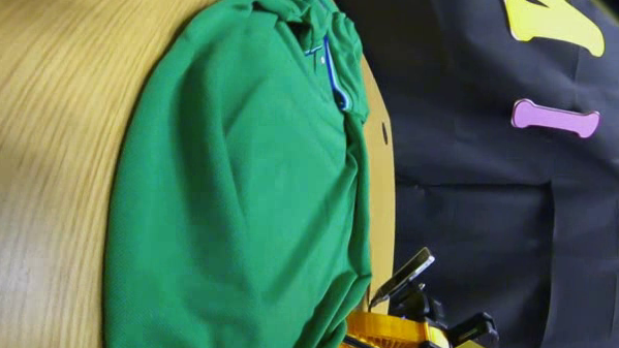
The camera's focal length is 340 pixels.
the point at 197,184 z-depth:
0.112 metres
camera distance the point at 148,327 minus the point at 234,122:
-0.059 metres
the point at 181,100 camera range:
0.117 metres
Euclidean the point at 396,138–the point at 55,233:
0.927 metres
